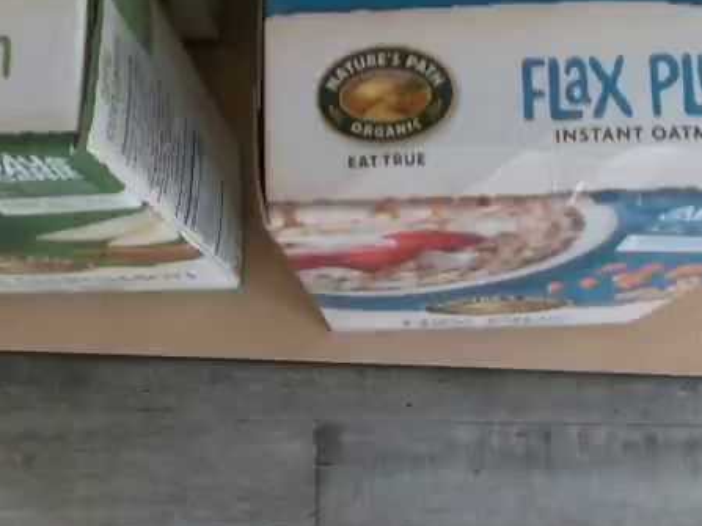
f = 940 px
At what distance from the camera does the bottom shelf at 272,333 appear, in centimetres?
About 40.6 centimetres.
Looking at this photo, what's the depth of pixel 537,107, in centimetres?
Maybe 20.2 centimetres.
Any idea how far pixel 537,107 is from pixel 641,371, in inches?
My estimate is 8.9 inches.
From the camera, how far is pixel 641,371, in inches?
I'd say 15.6 inches.
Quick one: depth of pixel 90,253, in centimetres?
Depth: 30.8 centimetres.
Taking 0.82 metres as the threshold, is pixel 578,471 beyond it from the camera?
no
